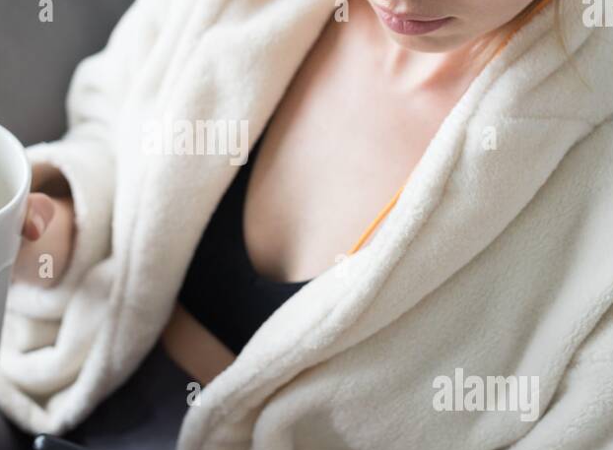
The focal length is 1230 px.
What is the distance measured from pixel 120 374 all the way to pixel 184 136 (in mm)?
248

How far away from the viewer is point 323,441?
1.15m

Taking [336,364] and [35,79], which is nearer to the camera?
[336,364]

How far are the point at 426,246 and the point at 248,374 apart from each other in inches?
7.8

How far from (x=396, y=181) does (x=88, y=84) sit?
16.1 inches

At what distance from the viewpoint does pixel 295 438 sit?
3.76 feet

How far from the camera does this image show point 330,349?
107 centimetres

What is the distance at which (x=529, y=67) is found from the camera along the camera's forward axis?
1.03 metres

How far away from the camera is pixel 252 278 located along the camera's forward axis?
115 centimetres

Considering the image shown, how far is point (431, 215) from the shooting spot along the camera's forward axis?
1044 millimetres

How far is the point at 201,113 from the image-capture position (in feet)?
3.88

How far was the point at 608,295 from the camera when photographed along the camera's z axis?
1007 mm

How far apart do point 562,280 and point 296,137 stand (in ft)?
0.94

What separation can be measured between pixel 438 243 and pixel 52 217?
0.39 m

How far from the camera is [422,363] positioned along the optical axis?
1083 millimetres

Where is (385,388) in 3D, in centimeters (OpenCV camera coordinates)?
(7, 14, 109)

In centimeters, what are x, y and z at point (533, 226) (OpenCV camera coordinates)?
(19, 0, 105)

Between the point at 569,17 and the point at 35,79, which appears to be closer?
the point at 569,17

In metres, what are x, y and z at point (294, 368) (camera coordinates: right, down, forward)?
(-0.01, 0.13, 1.09)

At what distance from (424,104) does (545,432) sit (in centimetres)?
30
